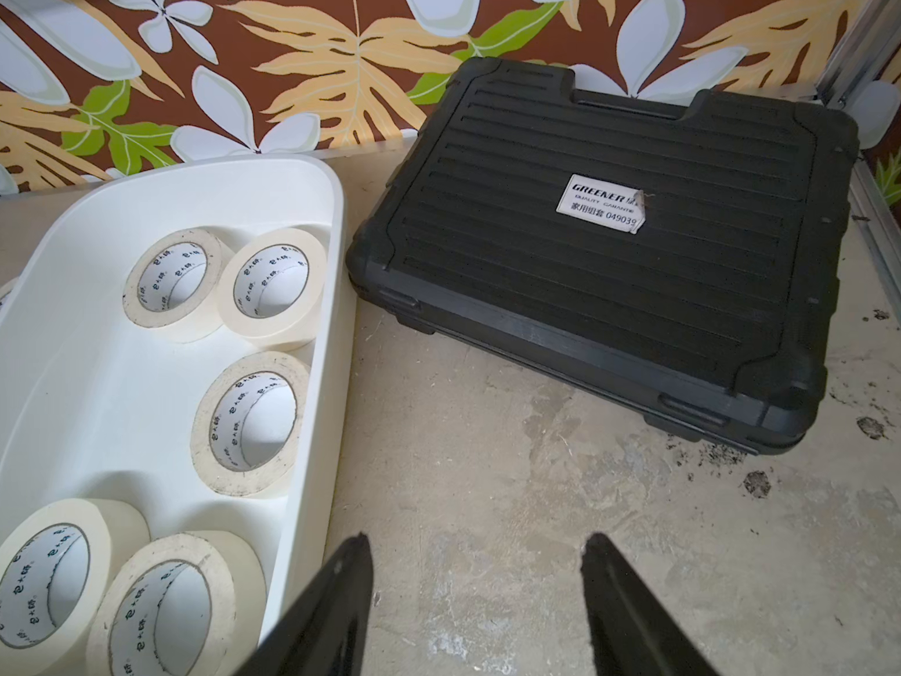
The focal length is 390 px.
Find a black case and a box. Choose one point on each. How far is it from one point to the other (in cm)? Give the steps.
Black case: pixel (611, 277), depth ≈ 29.2 cm
Box: pixel (333, 301), depth ≈ 30.6 cm
Offset in the image plane ≈ 21.3 cm
Depth offset = 30.6 - 29.2 = 1.4 cm
Total distance = √(offset in the image plane² + depth offset²) = √(21.3² + 1.4²) = 21.3 cm
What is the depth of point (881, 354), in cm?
31.3
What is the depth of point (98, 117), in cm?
50.6
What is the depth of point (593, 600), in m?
0.087
